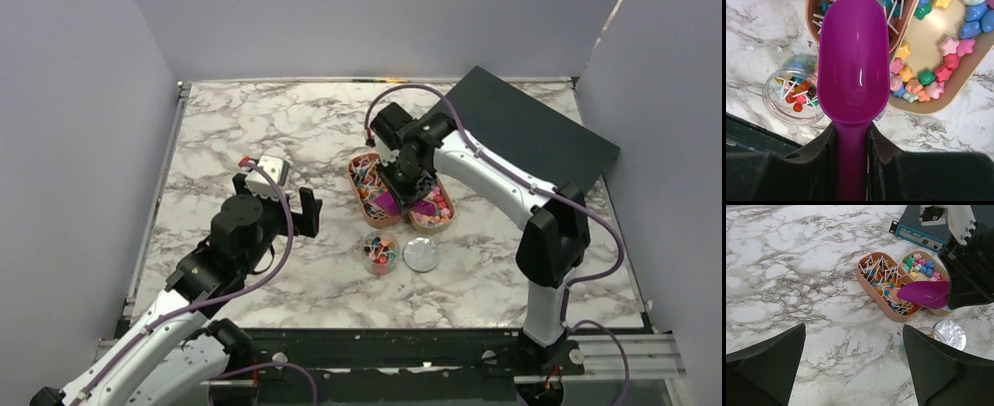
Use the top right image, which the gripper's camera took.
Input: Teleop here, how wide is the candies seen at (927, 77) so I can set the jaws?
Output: The true width of the candies seen at (927, 77) is 21mm.
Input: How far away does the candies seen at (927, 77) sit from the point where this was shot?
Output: The candies seen at (927, 77) has a depth from the camera of 231mm.
